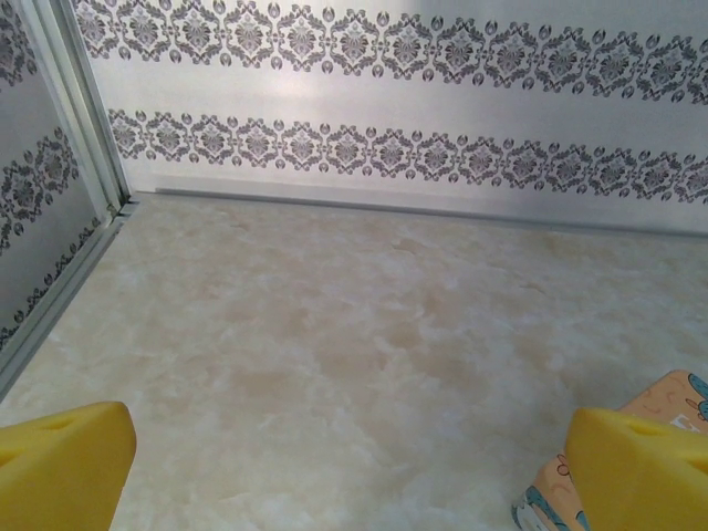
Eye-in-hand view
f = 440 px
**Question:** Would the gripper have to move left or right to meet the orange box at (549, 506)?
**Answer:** That's right.

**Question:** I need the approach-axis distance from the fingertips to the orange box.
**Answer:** 11.7 centimeters forward.

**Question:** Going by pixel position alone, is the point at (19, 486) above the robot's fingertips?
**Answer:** No.

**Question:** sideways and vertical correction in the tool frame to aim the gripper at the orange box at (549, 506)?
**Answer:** Move the gripper 13.1 centimeters right and 19.1 centimeters down.

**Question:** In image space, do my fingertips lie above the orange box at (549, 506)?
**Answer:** Yes.

